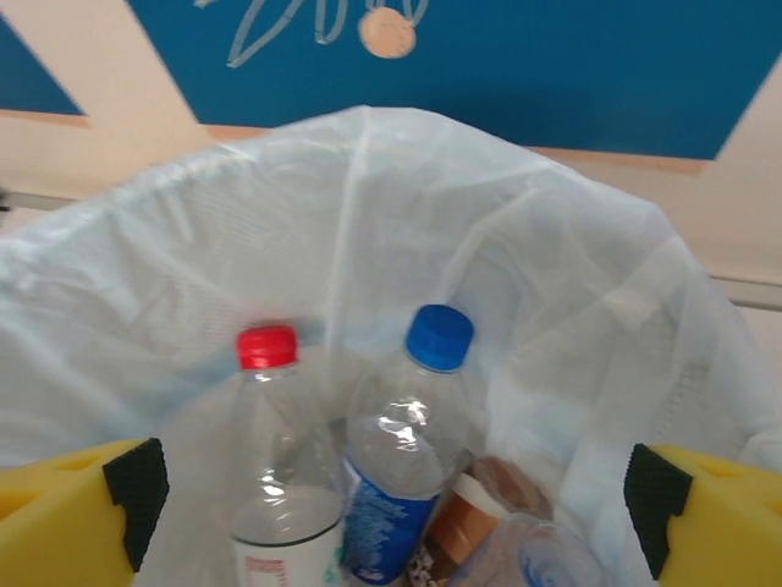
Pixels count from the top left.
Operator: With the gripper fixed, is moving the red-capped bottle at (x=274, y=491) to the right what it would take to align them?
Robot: yep
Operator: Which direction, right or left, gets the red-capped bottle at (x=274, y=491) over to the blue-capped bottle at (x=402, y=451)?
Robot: right
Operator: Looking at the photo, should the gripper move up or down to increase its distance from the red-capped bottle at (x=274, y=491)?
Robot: up
